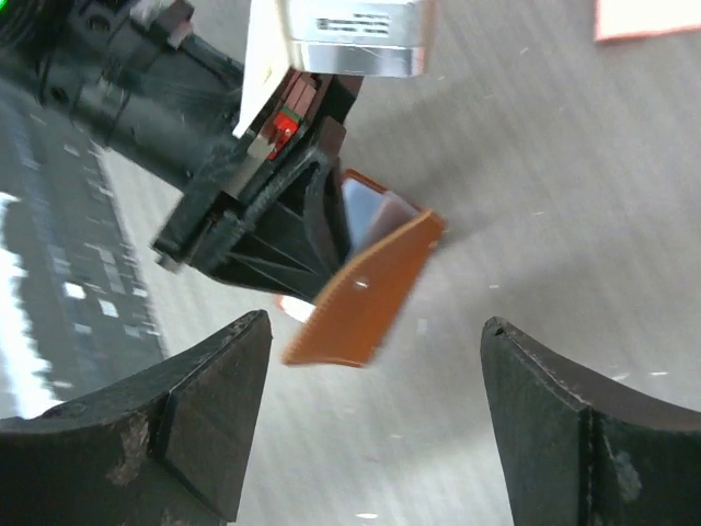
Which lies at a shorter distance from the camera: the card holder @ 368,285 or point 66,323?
the card holder @ 368,285

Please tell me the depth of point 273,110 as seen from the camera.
15.5 cm

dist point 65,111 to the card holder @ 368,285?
14.3 cm

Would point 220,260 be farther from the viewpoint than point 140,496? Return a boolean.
true

